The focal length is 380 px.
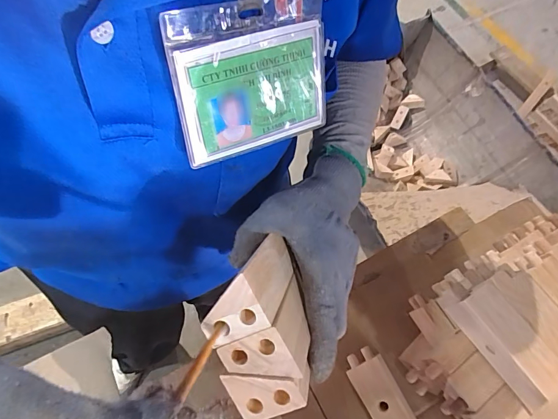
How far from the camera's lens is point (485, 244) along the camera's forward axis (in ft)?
1.704

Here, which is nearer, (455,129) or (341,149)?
(341,149)

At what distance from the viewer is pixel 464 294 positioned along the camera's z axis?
1.145 feet

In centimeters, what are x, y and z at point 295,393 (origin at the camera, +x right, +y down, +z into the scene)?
(0.9, 10.4, 21.7)

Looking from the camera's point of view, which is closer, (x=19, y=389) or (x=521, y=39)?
(x=19, y=389)

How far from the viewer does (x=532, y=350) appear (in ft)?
1.063

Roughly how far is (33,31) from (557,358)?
16.86 inches

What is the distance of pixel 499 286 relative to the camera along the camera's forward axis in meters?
0.344

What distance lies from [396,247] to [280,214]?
0.297 meters

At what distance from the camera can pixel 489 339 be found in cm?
33.6

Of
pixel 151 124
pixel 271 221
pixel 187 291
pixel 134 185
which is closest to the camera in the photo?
pixel 151 124

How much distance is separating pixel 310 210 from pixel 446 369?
201 mm

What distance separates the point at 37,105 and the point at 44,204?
2.20 inches

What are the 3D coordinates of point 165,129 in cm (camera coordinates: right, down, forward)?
(-6.6, -4.6, 22.0)

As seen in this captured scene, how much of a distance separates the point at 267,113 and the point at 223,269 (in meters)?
0.203

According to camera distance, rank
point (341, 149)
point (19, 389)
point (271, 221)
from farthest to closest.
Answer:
point (341, 149)
point (271, 221)
point (19, 389)

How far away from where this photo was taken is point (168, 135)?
223 millimetres

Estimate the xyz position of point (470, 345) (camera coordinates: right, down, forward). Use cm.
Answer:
(17.9, 12.7, 36.3)

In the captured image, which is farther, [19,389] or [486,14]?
[486,14]

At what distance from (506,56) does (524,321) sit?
1646 millimetres

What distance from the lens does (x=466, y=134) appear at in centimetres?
128.8

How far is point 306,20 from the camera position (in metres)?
0.228

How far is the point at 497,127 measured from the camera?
1.198 m
